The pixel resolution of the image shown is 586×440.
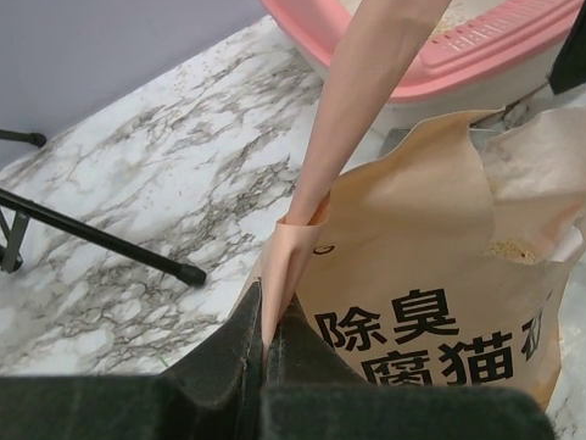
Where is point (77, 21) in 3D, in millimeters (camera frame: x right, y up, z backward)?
(-276, 253, -614)

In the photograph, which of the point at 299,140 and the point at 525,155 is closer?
the point at 525,155

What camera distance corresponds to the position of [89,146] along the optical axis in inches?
24.96

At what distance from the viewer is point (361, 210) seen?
14.3 centimetres

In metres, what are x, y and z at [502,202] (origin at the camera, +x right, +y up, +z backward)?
(0.085, 0.007, -0.193)

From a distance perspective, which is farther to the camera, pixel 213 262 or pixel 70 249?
pixel 70 249

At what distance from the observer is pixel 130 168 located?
58.1cm

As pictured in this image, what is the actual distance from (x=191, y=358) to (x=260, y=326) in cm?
2.2

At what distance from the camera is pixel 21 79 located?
621 mm

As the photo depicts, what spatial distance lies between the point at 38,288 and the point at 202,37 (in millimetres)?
422

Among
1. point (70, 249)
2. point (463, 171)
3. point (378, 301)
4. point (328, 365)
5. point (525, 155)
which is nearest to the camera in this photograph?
point (328, 365)

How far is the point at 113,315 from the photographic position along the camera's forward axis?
45.3 cm

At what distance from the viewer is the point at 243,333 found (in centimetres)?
10.1

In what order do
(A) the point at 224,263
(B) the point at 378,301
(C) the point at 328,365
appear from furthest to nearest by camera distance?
(A) the point at 224,263 > (B) the point at 378,301 > (C) the point at 328,365

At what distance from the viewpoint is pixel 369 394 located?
33 millimetres

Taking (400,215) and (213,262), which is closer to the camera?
(400,215)

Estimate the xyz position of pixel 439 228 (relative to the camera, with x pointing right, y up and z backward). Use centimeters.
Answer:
(4.5, -0.3, -14.6)

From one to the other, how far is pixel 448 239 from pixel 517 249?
0.164 ft

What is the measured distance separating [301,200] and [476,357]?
4.94 inches

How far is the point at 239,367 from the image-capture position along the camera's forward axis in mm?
83

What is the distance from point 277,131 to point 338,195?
0.426 m

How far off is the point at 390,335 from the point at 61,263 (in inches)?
17.48

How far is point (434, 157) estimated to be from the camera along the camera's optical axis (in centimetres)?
13.6
